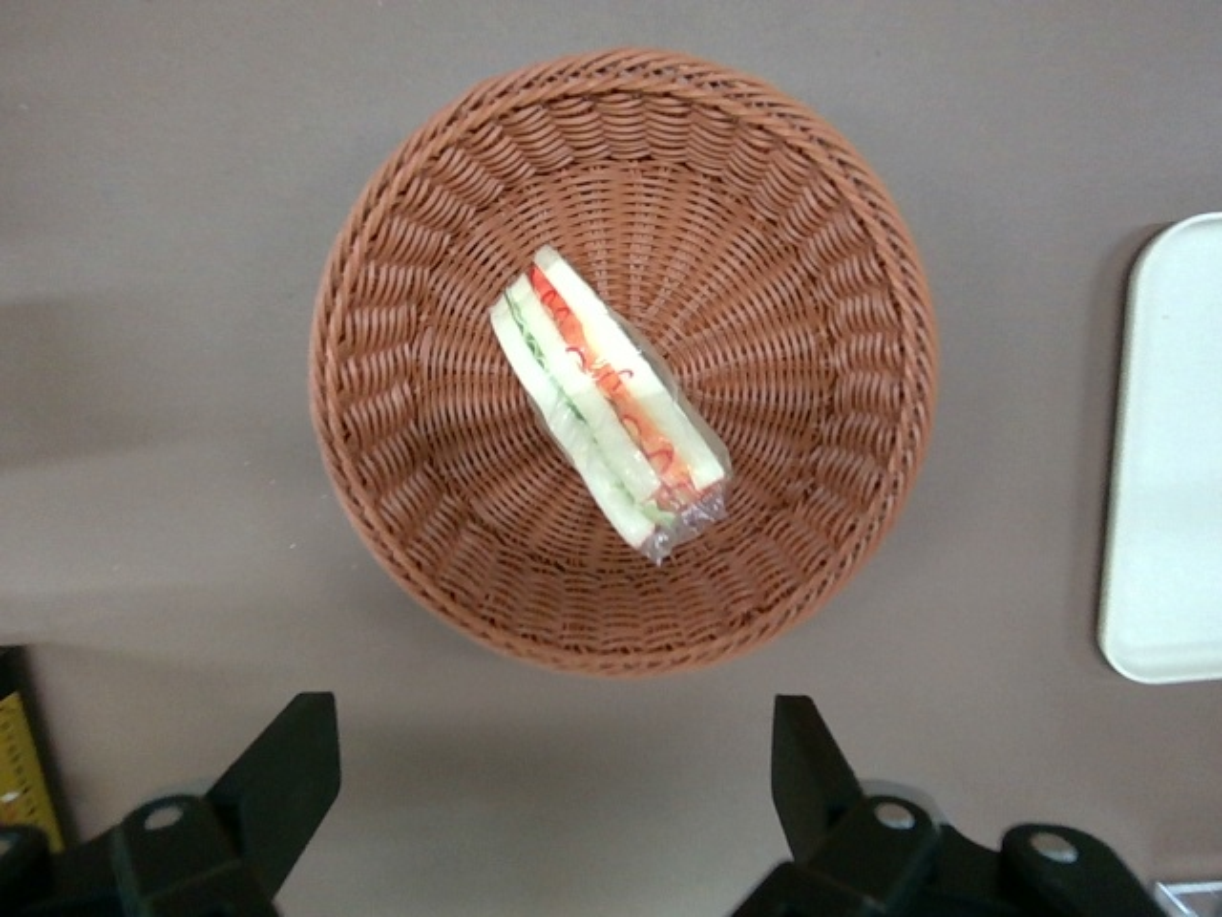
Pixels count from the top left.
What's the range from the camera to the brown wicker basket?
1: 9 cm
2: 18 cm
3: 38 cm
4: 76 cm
3: 38 cm
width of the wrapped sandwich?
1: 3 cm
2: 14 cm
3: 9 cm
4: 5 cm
4: 5 cm
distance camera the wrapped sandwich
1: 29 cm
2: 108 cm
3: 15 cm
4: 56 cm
1: 29 cm
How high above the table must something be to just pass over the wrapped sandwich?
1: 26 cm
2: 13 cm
2: 13 cm
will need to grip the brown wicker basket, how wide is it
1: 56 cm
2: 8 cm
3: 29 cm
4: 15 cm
3: 29 cm
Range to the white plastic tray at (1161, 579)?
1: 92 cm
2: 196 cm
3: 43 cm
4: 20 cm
3: 43 cm
